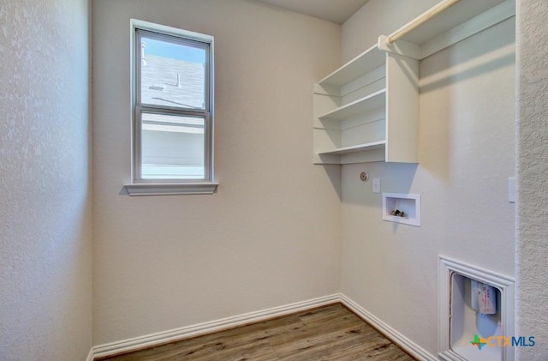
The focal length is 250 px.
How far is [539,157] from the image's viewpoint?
668 mm

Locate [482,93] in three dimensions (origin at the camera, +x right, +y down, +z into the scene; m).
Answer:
(1.12, -0.47, 1.35)

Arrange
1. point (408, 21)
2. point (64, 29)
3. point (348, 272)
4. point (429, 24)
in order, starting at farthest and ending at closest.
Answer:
point (348, 272), point (408, 21), point (429, 24), point (64, 29)

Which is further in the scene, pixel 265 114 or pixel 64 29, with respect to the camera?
pixel 265 114

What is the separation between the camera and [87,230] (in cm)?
161

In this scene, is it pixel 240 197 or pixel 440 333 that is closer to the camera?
pixel 440 333

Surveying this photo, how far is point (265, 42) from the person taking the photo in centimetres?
215

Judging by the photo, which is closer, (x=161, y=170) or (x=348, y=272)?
(x=161, y=170)

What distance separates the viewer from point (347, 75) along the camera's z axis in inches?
85.0

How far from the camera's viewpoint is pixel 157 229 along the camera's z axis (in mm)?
1835

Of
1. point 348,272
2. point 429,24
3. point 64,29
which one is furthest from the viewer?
point 348,272

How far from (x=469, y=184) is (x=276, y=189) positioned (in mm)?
1331

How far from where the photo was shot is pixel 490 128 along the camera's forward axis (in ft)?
4.32

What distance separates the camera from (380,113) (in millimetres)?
1973

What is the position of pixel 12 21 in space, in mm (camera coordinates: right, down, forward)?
(-825, -500, 790)

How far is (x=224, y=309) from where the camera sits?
203cm

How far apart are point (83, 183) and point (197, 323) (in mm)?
1306

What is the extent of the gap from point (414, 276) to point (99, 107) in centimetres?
244

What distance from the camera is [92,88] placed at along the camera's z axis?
1667 millimetres

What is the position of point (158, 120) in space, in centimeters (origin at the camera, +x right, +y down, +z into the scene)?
(-88, -46, 191)

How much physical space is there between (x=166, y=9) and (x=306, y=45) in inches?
46.7

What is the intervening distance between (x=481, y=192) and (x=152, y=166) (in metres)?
2.11

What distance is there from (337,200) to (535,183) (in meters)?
1.77
